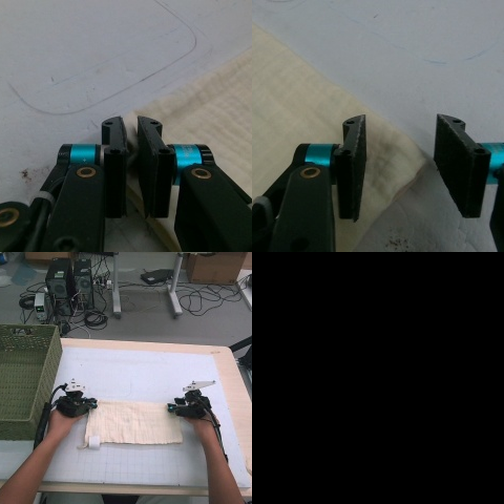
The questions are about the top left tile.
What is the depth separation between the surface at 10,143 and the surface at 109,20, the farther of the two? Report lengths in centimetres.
It's 6.9 centimetres deeper.
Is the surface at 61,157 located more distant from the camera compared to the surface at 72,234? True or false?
true
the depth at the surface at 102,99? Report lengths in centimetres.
About 13.3 centimetres.
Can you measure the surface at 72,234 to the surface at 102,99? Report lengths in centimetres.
About 9.4 centimetres apart.
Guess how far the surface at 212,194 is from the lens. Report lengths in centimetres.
I'd say 6.4 centimetres.
